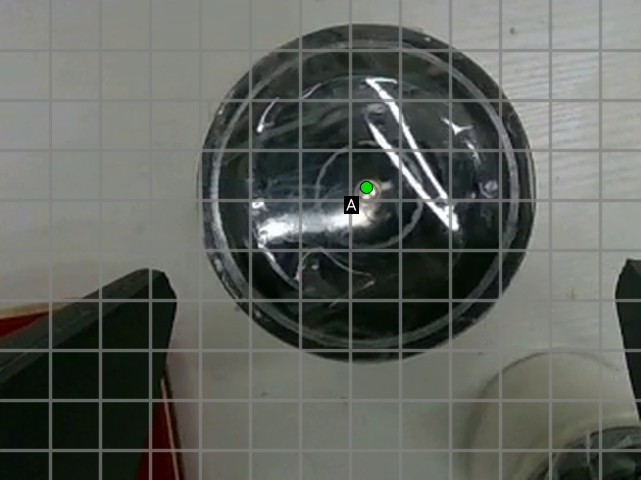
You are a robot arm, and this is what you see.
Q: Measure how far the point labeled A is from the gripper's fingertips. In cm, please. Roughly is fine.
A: approx. 2 centimetres
